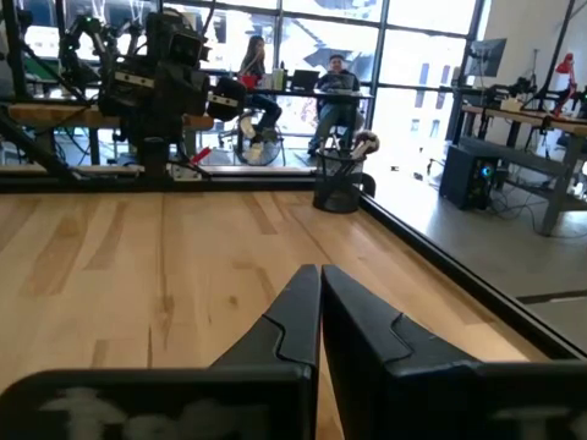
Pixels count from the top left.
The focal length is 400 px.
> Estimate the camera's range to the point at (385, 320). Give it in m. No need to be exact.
0.07m.
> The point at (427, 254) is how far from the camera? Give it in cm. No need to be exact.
55cm.
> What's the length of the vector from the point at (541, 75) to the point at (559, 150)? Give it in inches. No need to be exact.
35in.
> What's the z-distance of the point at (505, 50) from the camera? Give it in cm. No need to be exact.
399cm.
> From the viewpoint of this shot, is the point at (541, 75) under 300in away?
Yes.
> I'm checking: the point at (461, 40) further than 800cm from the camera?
No.
